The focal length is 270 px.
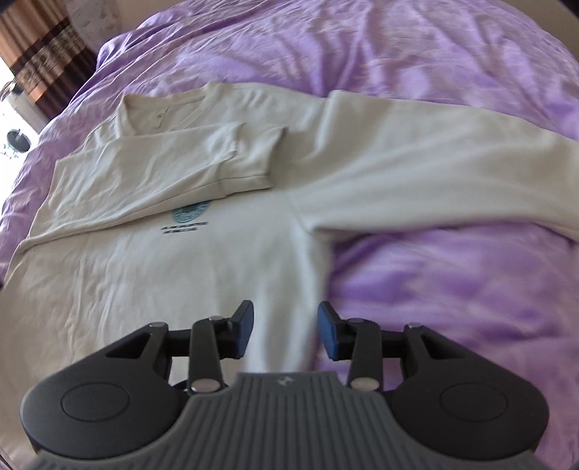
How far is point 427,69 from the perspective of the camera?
25.8cm

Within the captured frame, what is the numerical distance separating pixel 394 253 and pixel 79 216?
40.2cm

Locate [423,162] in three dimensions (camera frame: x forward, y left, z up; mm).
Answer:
(200, -115, 67)

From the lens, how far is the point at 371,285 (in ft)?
0.566

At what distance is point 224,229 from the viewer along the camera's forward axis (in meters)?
0.243

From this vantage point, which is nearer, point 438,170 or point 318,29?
point 438,170

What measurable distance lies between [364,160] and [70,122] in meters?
0.606

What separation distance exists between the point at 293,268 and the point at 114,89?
1.834ft

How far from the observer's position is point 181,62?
41.4 cm

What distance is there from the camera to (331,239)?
0.206 metres

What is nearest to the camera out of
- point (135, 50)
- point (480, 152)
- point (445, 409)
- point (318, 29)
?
point (445, 409)

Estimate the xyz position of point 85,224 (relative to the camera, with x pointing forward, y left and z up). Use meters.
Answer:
(0.293, 0.270, 0.025)

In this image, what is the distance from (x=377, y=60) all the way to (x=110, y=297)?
0.436 m

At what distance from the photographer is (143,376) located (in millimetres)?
55

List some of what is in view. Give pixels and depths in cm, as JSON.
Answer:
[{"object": "bedspread", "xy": [434, 289], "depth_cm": 14.7}]

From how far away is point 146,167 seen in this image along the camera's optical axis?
12.70 inches

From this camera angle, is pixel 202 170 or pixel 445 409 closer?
pixel 445 409

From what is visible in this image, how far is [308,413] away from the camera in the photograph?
47mm
